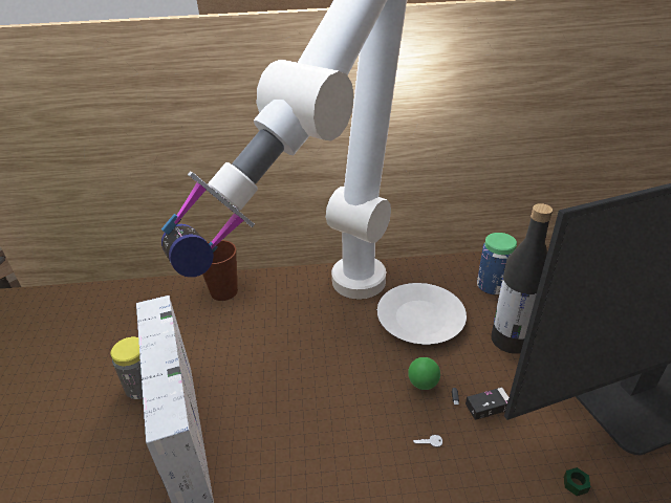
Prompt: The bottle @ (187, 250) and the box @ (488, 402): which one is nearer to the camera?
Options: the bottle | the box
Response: the bottle

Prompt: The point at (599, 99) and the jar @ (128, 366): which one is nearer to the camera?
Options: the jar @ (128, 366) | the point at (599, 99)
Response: the jar @ (128, 366)

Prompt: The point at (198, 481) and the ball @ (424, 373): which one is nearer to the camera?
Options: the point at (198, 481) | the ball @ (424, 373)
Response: the point at (198, 481)

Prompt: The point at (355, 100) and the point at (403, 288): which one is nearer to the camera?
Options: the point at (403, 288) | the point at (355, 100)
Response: the point at (355, 100)

